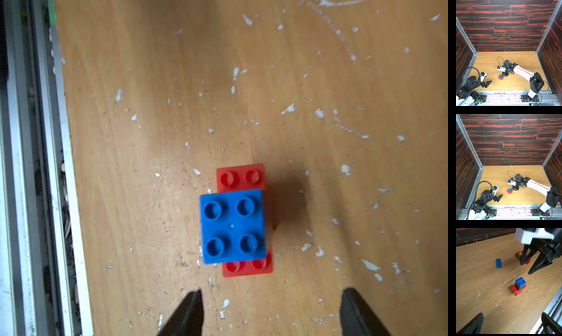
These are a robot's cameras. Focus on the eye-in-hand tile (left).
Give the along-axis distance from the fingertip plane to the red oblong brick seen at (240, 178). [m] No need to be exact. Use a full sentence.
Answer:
Projected onto the approach axis, the distance from the fingertips to the red oblong brick seen at (240, 178) comes to 0.09 m.
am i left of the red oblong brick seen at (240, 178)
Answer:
No.
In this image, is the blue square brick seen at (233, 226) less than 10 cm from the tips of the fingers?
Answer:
Yes.
